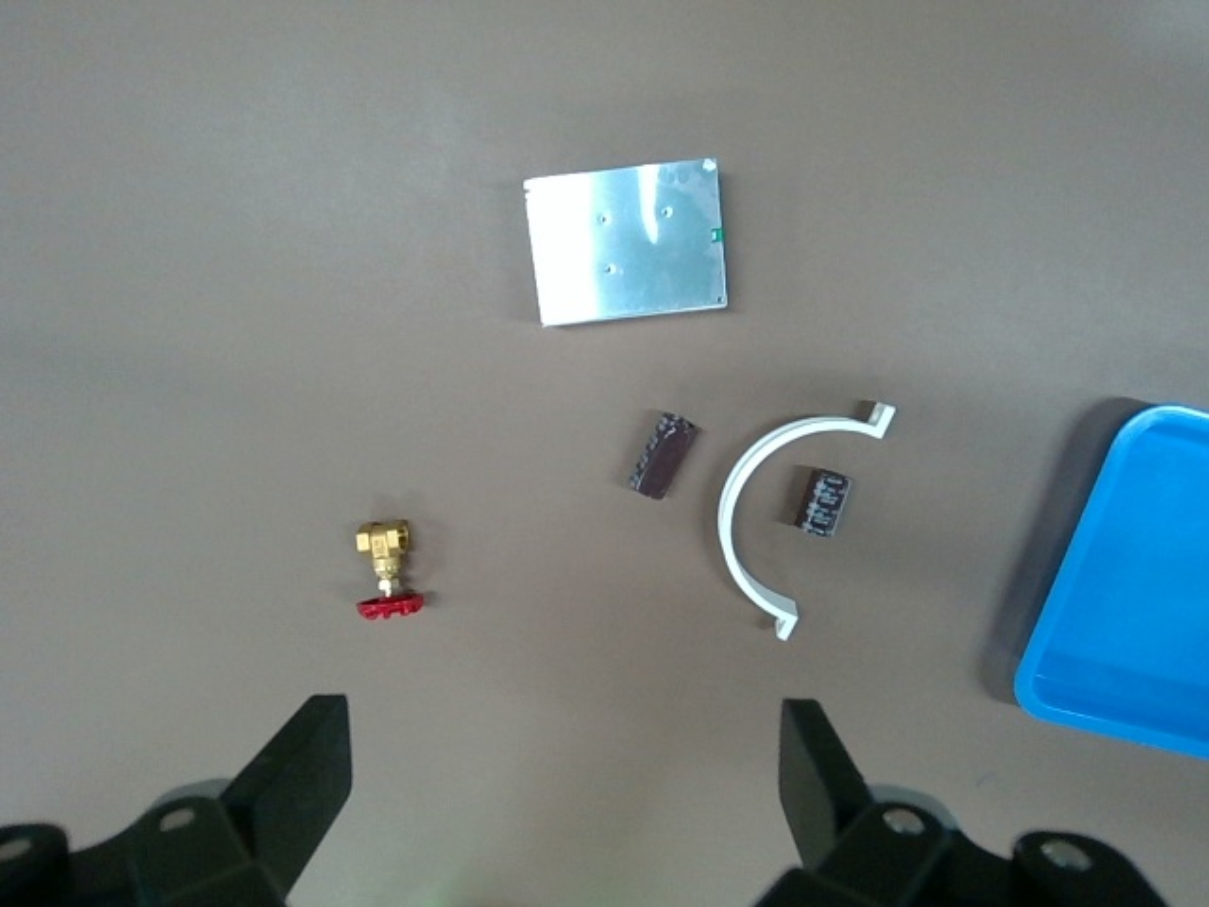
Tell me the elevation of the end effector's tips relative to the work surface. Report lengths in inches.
16.3
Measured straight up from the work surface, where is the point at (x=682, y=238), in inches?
1.4
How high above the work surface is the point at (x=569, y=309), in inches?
1.4
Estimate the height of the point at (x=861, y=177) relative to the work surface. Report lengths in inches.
0.0
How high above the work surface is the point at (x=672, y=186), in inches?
1.5
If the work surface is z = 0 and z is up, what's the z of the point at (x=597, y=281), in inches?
1.4
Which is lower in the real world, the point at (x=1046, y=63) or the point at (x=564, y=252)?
point at (x=1046, y=63)
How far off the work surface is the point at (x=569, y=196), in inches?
1.5
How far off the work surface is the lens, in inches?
22.0
